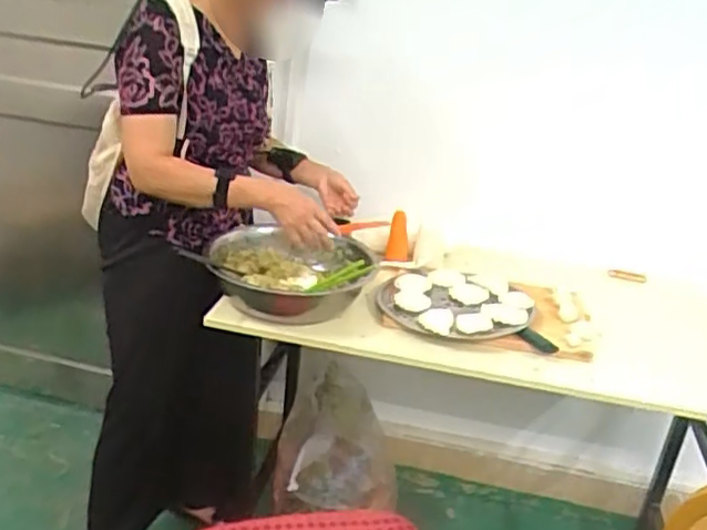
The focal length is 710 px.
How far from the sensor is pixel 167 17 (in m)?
1.140

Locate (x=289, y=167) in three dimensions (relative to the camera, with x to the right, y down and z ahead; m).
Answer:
(-0.135, -0.205, 1.504)

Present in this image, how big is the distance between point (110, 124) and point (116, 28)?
0.179m

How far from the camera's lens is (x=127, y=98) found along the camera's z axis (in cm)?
112.1

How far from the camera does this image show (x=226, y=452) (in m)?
1.531

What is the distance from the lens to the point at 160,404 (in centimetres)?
147.4

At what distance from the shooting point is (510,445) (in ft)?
6.125

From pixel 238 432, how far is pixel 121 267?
0.425 metres

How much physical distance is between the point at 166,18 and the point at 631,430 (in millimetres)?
1417

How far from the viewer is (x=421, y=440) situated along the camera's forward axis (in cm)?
193.9

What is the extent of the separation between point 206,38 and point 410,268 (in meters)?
0.598

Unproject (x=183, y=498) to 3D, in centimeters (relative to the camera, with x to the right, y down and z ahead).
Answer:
(-39.0, 53.4, 162.6)

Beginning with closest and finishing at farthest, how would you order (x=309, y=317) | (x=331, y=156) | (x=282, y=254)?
1. (x=309, y=317)
2. (x=282, y=254)
3. (x=331, y=156)

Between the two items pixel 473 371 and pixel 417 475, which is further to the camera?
pixel 417 475

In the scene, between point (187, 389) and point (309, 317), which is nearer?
point (309, 317)

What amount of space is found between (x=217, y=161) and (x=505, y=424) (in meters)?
1.058

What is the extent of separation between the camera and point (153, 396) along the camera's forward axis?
146.4 cm

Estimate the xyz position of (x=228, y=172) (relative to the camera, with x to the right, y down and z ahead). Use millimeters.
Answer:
(-226, -167, 1285)

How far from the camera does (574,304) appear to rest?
141.8 cm

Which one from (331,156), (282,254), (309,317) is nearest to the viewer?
(309,317)

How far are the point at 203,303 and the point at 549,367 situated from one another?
23.83 inches

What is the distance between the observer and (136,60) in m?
1.135

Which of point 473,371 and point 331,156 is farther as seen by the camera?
point 331,156
